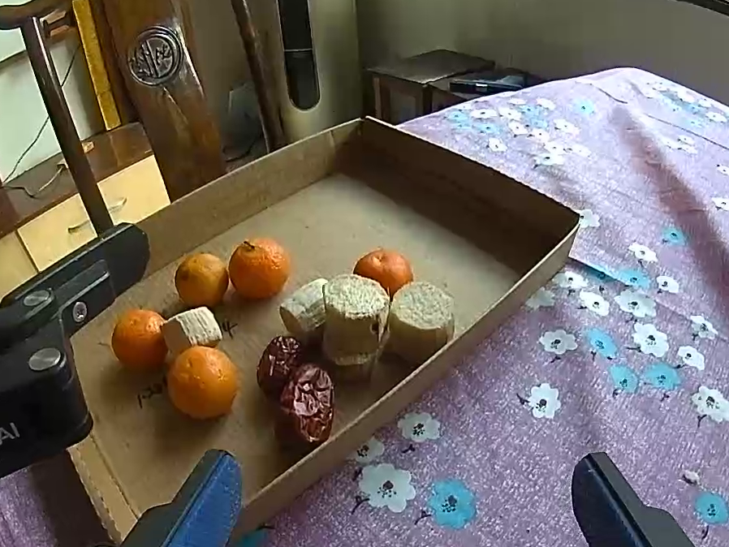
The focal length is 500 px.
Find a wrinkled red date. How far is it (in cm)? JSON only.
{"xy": [306, 400], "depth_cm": 22.0}
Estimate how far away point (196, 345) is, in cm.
24.1
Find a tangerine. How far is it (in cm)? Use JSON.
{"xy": [202, 382], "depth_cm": 22.0}
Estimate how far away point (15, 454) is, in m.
0.076
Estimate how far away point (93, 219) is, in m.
0.687
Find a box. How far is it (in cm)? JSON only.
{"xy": [355, 187], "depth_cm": 37.8}
